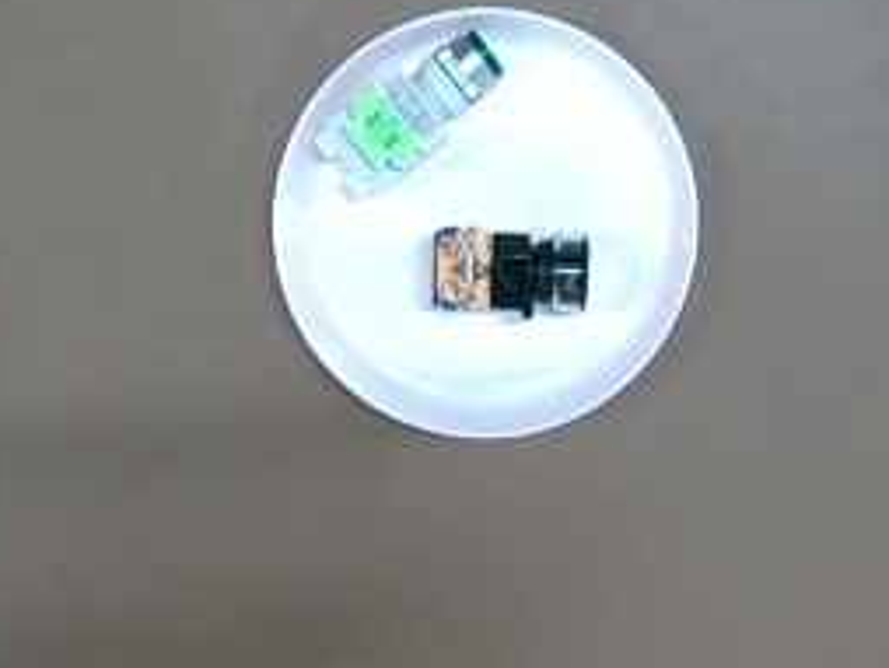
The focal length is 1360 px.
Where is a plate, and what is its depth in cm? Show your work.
Location: (572, 145)
Edges: (484, 8), (484, 438)
Span in the image = 438 - 8 = 430 px
Physical span ≈ 18.6 cm
Depth = focal length × physical span / span in the image = 1360 × 18.6 / 430 = 58.8 cm
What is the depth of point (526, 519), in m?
0.628
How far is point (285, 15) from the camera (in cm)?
58.9
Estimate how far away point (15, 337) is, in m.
0.618
